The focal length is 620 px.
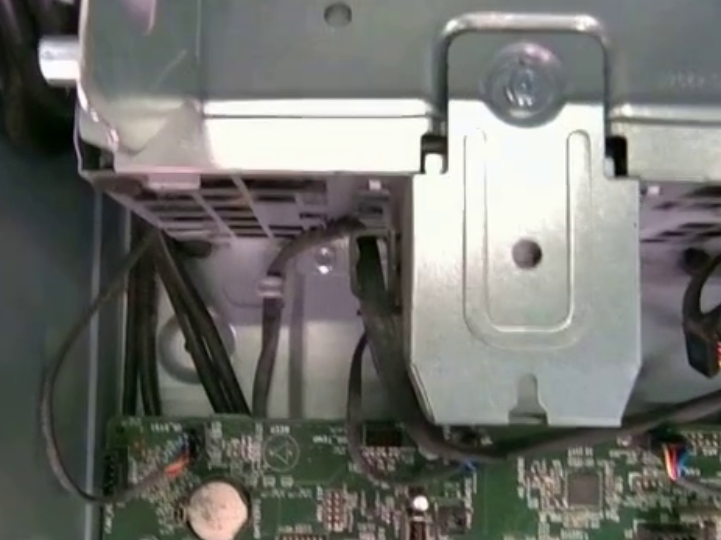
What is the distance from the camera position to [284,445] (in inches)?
8.03

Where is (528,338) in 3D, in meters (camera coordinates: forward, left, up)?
(0.129, -0.035, -0.014)

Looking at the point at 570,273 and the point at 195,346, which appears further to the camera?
the point at 195,346

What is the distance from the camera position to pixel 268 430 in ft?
0.671

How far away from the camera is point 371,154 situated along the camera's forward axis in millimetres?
135

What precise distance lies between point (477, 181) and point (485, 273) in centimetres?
2.0

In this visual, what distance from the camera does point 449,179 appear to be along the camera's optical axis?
13.3cm

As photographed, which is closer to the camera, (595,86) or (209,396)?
(595,86)

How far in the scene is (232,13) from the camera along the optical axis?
13.6 cm

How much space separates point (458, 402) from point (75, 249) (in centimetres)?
12.9

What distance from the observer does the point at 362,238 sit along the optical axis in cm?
15.3

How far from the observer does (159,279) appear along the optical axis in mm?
225

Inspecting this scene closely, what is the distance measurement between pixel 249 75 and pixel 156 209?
0.183 feet

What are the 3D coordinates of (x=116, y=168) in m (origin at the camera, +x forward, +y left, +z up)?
(0.134, 0.053, 0.022)

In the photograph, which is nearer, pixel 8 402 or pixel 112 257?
pixel 8 402

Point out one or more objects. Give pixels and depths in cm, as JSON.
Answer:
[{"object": "coin battery", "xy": [220, 511], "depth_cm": 19.4}, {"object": "silver drive bracket", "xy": [524, 265], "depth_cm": 13.2}]

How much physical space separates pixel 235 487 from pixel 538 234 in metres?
0.128

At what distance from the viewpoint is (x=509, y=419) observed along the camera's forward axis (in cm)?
12.7
